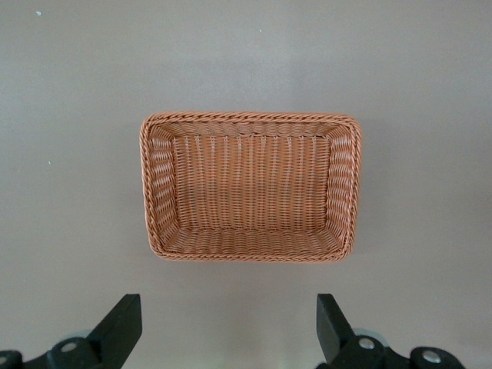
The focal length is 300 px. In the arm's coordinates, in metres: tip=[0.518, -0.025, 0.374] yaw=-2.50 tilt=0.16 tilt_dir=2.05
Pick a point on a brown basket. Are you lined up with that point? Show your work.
Brown basket: pixel (243, 186)
Going straight down, the gripper lands at: (247, 171)
Error right in the image ≈ -0.010 m
Error up in the image ≈ -0.028 m
Image right, in the arm's axes = (cos(yaw), sin(yaw)) = (cos(-2.50), sin(-2.50)) = (-0.801, -0.598)
Image up, in the arm's axes = (-sin(yaw), cos(yaw)) = (0.598, -0.801)
Move = error right * image right + error up * image up = -0.010 * (-0.801, -0.598) + (-0.028) * (0.598, -0.801) = (-0.009, 0.028) m
New position = tip + move = (0.518, -0.025) + (-0.009, 0.028) = (0.509, 0.003) m
Distance to move = sqrt((-0.009)^2 + 0.028^2) = 0.029 m
Lined up (within 0.02 m)? 0.029 >= 0.02, so no
